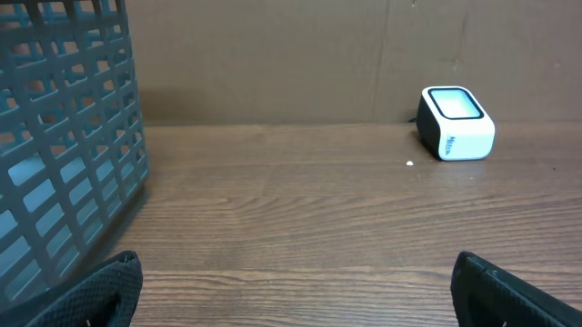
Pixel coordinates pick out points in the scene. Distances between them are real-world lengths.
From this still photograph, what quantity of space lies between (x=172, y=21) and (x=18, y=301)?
492mm

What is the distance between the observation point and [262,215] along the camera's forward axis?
378mm

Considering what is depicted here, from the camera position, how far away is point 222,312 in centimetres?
26.5

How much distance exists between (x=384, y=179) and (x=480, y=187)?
134mm

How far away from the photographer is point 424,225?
35.5 cm

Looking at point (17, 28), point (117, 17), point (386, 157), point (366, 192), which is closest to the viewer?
point (17, 28)

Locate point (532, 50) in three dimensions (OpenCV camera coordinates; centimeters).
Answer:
(45.3, -21.5, 55.0)

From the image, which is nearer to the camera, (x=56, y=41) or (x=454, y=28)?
(x=56, y=41)

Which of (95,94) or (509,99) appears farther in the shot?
(509,99)

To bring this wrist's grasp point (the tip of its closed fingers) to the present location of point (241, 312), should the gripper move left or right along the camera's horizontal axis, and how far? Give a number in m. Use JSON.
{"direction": "left", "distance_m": 0.045}

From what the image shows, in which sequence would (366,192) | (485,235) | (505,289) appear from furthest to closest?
(366,192) > (485,235) > (505,289)

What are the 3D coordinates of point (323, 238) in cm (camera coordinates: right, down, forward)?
(3.6, 8.6, 34.1)

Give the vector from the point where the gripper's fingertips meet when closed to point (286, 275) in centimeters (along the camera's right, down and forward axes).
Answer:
(-0.4, 7.9, 20.3)

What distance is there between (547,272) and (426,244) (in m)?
0.114

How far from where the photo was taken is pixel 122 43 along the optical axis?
31.3cm

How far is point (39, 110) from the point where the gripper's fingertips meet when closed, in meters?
0.227

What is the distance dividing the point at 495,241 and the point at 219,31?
0.541 meters

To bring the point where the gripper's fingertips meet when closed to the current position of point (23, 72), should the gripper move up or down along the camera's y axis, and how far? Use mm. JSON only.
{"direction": "up", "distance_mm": 96}

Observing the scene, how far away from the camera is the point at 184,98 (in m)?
0.614

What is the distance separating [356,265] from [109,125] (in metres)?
0.292

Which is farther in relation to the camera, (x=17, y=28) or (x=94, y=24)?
(x=94, y=24)

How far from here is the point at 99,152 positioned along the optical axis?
302 mm

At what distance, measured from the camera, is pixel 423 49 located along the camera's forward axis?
0.554 meters

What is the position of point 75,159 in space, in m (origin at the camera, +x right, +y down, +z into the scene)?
(-0.193, -0.004, 0.262)

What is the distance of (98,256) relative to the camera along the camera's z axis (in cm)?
31.0

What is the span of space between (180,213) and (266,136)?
0.808 feet

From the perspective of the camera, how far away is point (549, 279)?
28.7cm
